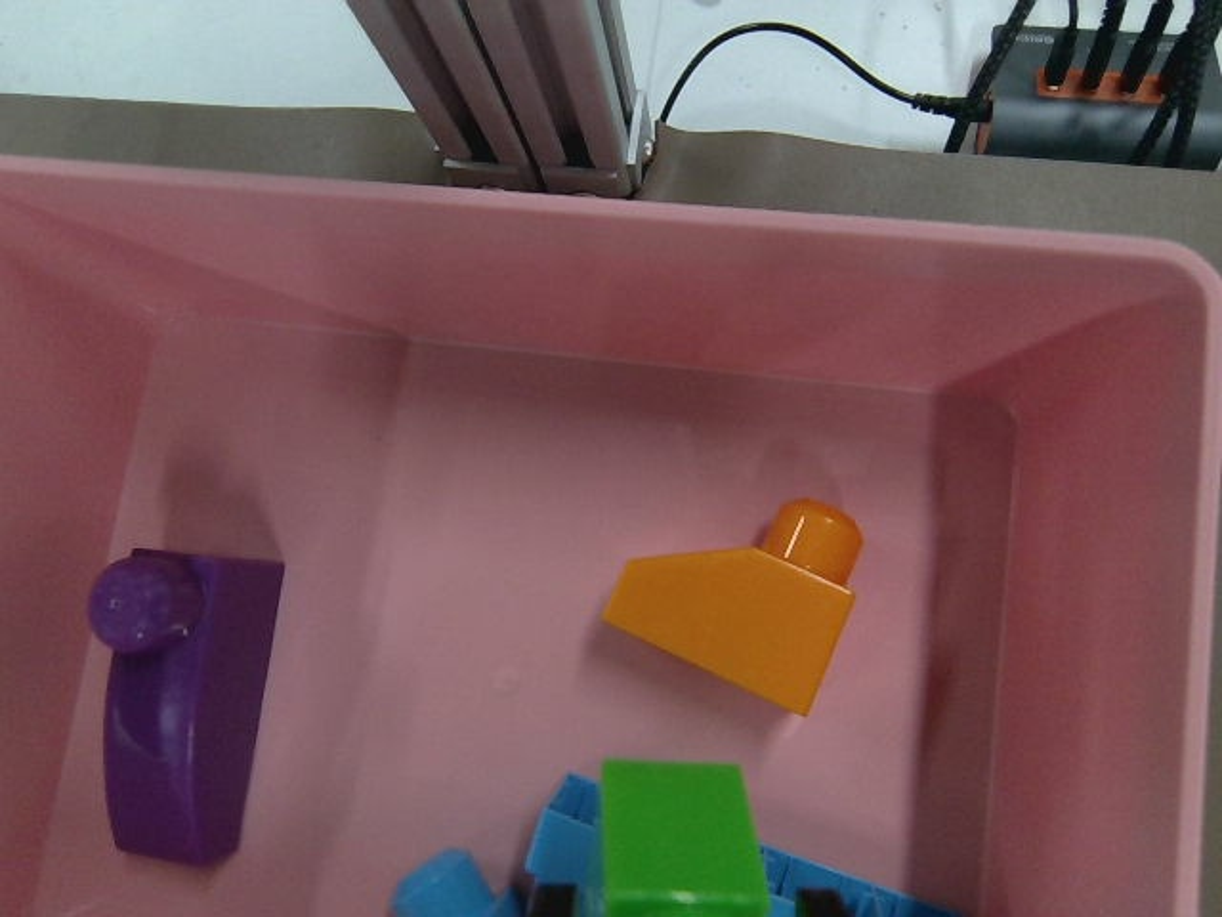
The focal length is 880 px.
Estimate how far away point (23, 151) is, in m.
0.35
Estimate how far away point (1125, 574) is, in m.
0.20
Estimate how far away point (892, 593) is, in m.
0.28
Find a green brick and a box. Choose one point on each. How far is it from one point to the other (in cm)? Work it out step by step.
Green brick: at (680, 849), depth ≈ 14.9 cm
Box: at (443, 400), depth ≈ 30.5 cm
Offset in the image plane ≈ 11.0 cm
Depth offset = 30.5 - 14.9 = 15.6 cm
Total distance = √(offset in the image plane² + depth offset²) = √(11.0² + 15.6²) = 19.1 cm
